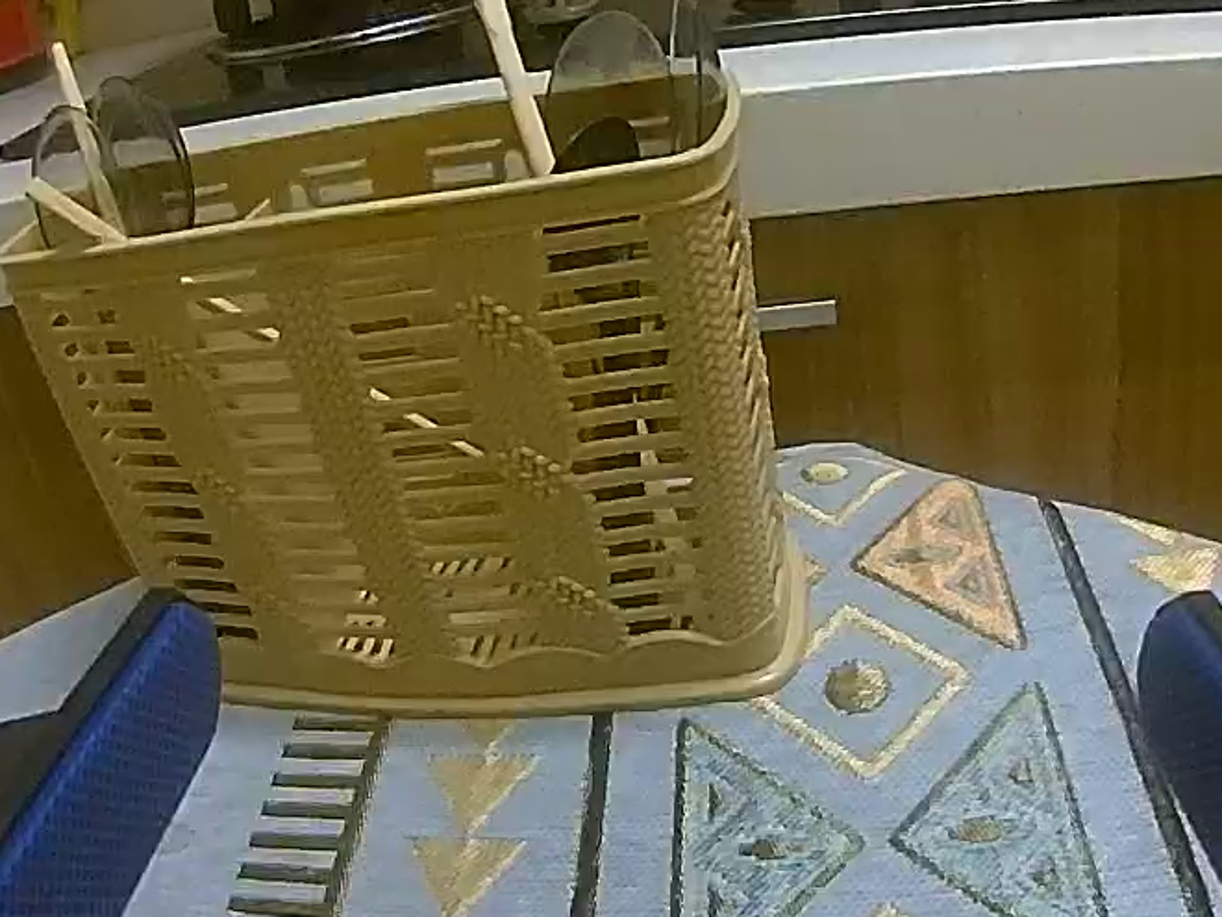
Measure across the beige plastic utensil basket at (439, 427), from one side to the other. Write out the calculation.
Real span ≈ 15.8 cm
Edges: (360, 124), (441, 712)
Span in the image = sqrt((441 - 360)^2 + (712 - 124)^2) = 594 px
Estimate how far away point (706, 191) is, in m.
0.22
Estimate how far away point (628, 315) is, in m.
0.23
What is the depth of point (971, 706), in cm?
26.1
